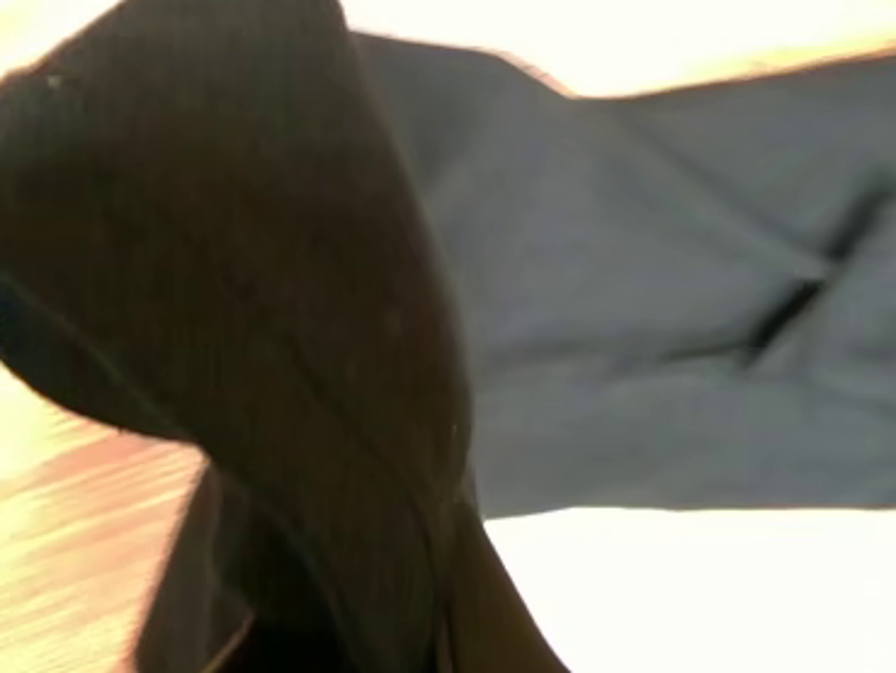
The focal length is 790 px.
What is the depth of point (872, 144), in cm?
31.8
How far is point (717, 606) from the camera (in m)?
0.338
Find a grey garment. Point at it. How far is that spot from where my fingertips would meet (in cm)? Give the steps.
Where the fingertips would meet: pixel (392, 522), depth ≈ 9.5 cm
Grey garment: pixel (790, 324), depth ≈ 32.4 cm
Forward = object depth − fingertip depth = 32.4 − 9.5 = 22.9 cm
Right of the fingertips ≈ 16.2 cm
Down from the fingertips ≈ 0.0 cm
Total distance = √(forward² + right² + down²) = √(22.9² + 16.2² + 0.0²) = 28.1 cm
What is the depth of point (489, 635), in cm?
6.0
